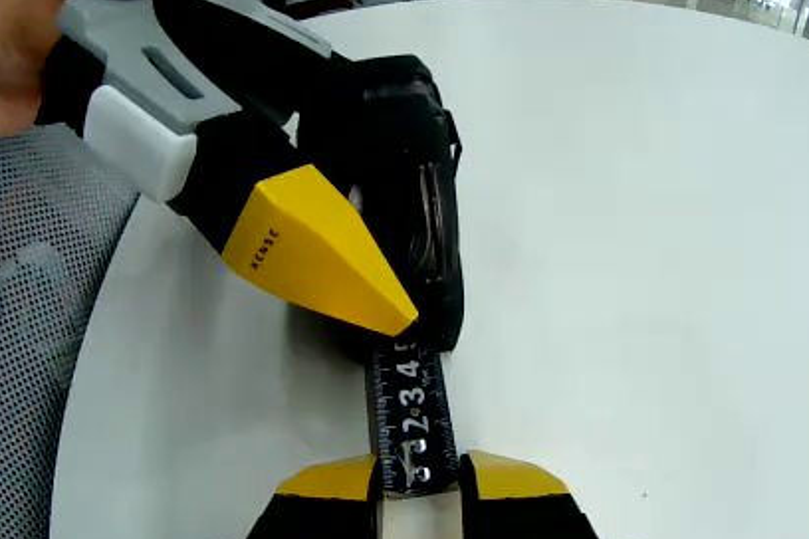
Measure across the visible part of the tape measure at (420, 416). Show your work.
Physical size ≈ 2.4 cm
Edge pixels: (371, 425), (449, 411)
Apparent size = √((449 − 371)² + (425 − 411)²) = 79 px
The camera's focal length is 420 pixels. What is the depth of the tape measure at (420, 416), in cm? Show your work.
Depth = focal length × physical size / apparent size = 420 × 2.4 / 79 = 12.8 cm
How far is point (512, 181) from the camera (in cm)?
20.5
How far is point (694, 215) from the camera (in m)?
0.181
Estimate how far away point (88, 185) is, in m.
0.208
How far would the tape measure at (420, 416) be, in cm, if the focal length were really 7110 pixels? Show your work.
Depth = focal length × physical size / apparent size = 7110 × 2.4 / 79 = 216.0 cm
